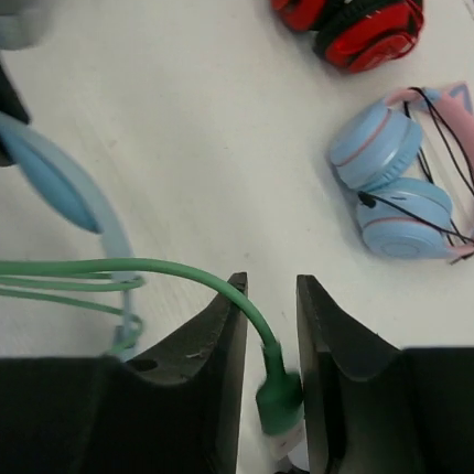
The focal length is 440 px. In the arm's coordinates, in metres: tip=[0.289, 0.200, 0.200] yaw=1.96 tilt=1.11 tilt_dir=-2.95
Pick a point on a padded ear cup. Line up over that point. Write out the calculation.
Padded ear cup: at (376, 146)
Where the gripper would land: (239, 290)
Offset right in the picture ~ 0.147 m
Offset up in the picture ~ 0.127 m
Picture right, in the arm's axes = (cos(yaw), sin(yaw)) = (cos(1.96), sin(1.96)) = (-0.379, 0.925)
Picture up, in the arm's axes = (-sin(yaw), cos(yaw)) = (-0.925, -0.379)
Move = offset right * picture right + offset up * picture up = 0.147 * (-0.379, 0.925) + 0.127 * (-0.925, -0.379) = (-0.173, 0.088) m
Goal = tip + move = (0.289, 0.200) + (-0.173, 0.088) = (0.116, 0.288) m
Distance to move = sqrt((-0.173)**2 + 0.088**2) = 0.194 m
Lined up to begin with (within 0.02 m)? 0.194 >= 0.02, so no
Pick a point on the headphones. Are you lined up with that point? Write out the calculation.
Headphones: at (366, 31)
Where the gripper would land: (239, 290)
Offset right in the picture ~ 0.144 m
Offset up in the picture ~ 0.232 m
Picture right, in the arm's axes = (cos(yaw), sin(yaw)) = (cos(1.96), sin(1.96)) = (-0.379, 0.925)
Picture up, in the arm's axes = (-sin(yaw), cos(yaw)) = (-0.925, -0.379)
Move = offset right * picture right + offset up * picture up = 0.144 * (-0.379, 0.925) + 0.232 * (-0.925, -0.379) = (-0.269, 0.045) m
Goal = tip + move = (0.289, 0.200) + (-0.269, 0.045) = (0.020, 0.245) m
Distance to move = sqrt((-0.269)**2 + 0.045**2) = 0.273 m
Lined up (within 0.02 m)? 0.273 >= 0.02, so no
